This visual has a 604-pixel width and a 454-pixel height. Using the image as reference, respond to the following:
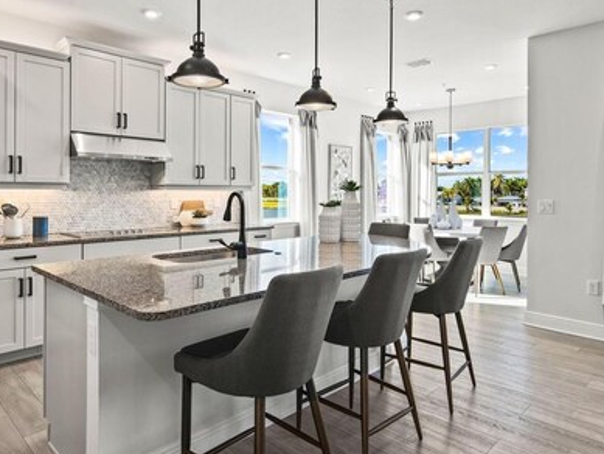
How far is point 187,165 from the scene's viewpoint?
488 centimetres

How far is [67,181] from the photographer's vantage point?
393 cm

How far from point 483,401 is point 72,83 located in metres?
4.05

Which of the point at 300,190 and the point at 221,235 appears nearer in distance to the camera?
the point at 221,235

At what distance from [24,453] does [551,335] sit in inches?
169

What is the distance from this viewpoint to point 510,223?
25.6ft

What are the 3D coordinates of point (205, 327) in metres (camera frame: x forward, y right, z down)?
(2.29, -0.48, 0.49)

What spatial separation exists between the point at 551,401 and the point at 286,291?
2.34 metres

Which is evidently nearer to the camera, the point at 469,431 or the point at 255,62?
the point at 469,431

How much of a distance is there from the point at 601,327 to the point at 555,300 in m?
0.42

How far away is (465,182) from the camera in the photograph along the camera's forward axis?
8368mm

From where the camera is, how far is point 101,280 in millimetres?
1955

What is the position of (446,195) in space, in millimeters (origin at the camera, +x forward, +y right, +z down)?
(8591, 2655, -619)

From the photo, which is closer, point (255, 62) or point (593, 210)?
point (593, 210)

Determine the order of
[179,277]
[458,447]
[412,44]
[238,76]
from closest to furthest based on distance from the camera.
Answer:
[179,277] → [458,447] → [412,44] → [238,76]

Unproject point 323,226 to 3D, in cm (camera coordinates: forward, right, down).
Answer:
(589, 27, -3)

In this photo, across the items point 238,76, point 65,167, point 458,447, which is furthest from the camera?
point 238,76

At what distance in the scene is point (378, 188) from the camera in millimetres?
8160

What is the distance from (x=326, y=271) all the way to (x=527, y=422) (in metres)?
1.86

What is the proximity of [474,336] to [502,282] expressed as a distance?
92.0 inches

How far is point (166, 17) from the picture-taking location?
393 centimetres

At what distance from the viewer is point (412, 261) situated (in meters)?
2.25

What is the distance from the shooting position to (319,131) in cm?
685
